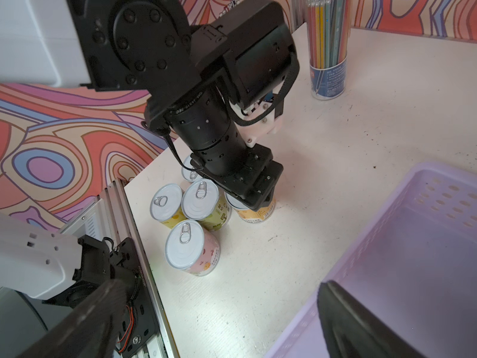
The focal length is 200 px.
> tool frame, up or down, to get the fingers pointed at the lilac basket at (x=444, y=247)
down
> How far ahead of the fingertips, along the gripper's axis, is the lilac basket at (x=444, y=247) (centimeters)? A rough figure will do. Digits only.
13
